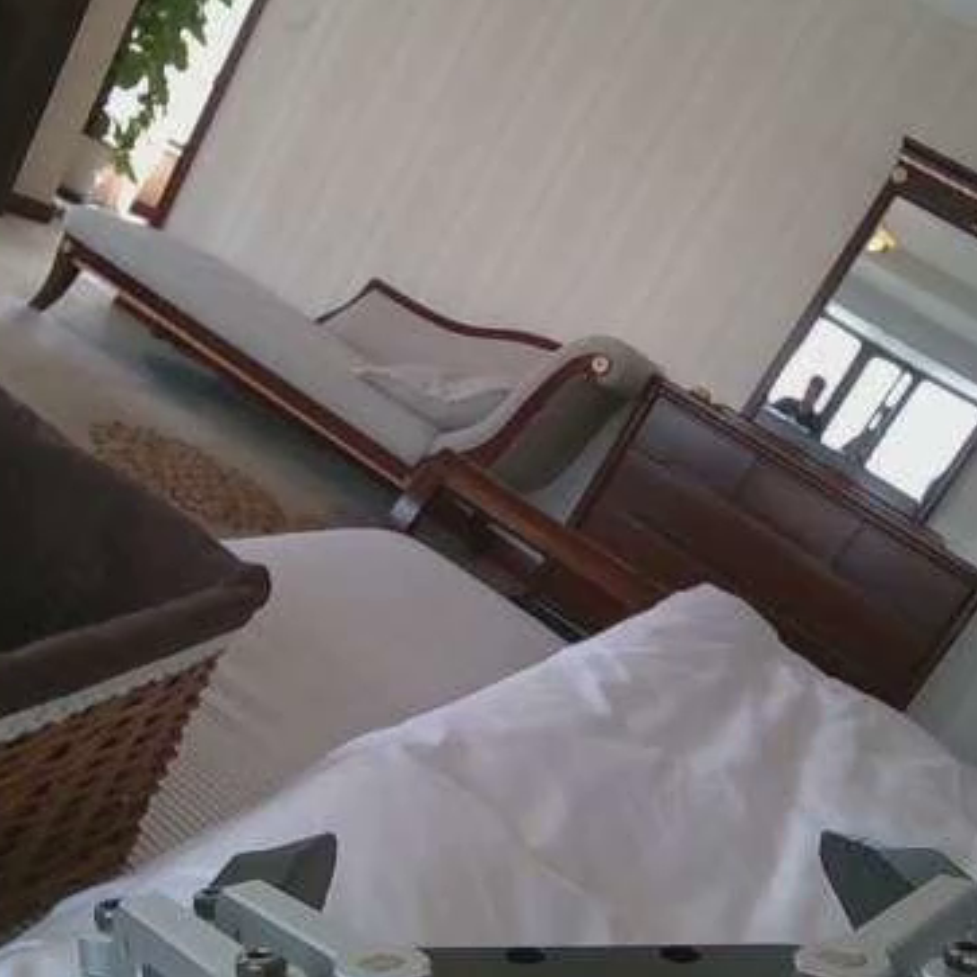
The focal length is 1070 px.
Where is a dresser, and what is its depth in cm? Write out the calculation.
Location: (695, 496)
Edge pixels: (611, 450), (952, 640)
Span in the image = sqrt((952 - 611)**2 + (640 - 450)**2) = 390 px
Physical span ~ 111.5 cm
Distance from the camera = focal length * physical span / span in the image = 1070 * 111.5 / 390 = 305.9 cm
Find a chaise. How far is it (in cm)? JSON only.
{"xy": [391, 380], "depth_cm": 315.9}
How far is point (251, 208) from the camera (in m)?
3.954
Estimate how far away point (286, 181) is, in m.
3.900
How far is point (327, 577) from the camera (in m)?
1.350
